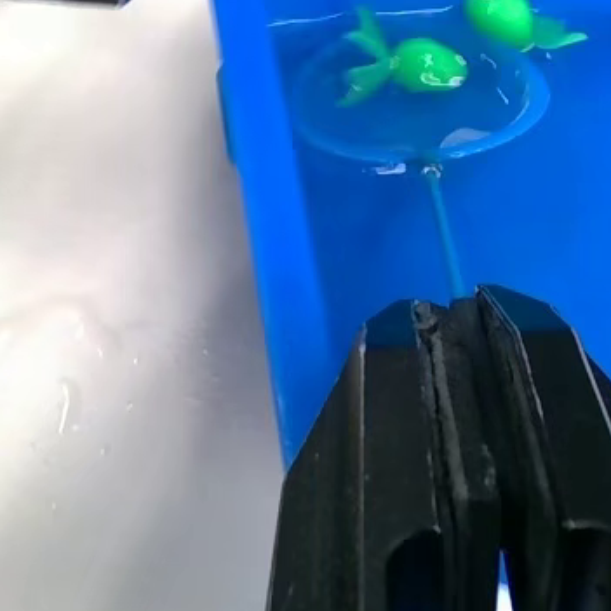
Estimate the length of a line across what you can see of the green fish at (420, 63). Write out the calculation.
Real size ≈ 3.0 cm
Edge pixels: (371, 58), (468, 68)
Size in the image = sqrt((468 - 371)^2 + (68 - 58)^2) = 98 px
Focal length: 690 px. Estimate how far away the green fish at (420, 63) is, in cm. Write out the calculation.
Depth = focal length * real size / size in the image = 690 * 3.0 / 98 = 21.1 cm
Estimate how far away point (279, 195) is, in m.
0.123
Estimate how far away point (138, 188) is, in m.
0.226
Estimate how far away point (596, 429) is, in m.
0.063
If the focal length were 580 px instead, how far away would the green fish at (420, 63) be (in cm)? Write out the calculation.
Depth = focal length * real size / size in the image = 580 * 3.0 / 98 = 17.8 cm
